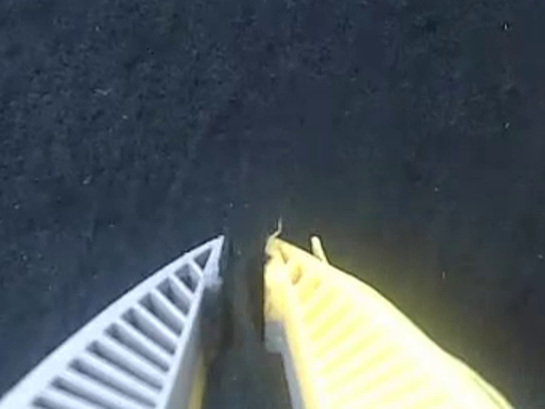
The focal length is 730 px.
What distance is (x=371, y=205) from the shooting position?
7.41 inches

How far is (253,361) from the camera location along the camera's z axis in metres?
0.171

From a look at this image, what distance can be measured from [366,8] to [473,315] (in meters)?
0.094

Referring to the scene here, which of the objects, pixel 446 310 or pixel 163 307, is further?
pixel 446 310

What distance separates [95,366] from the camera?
10.5cm

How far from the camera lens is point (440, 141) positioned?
19.5cm

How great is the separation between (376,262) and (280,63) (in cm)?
6.4

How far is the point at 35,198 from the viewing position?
18.8 cm

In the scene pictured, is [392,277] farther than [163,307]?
Yes

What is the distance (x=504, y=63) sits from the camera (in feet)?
0.673

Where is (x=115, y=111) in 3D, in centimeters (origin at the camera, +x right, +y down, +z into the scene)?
(-4.2, -2.5, 19.8)

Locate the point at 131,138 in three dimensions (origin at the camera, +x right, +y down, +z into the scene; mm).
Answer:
(-37, -18, 195)

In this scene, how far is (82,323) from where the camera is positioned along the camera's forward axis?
176 millimetres

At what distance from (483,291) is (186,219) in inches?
3.01

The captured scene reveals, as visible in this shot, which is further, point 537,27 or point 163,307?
point 537,27

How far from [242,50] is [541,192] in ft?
0.299

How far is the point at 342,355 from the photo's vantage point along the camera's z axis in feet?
0.351

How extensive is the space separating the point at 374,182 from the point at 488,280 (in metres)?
0.038

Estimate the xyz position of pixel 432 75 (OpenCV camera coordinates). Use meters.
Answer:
(0.046, -0.037, 0.203)

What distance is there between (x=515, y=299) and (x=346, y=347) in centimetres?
8.6

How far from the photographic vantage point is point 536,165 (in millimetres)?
193
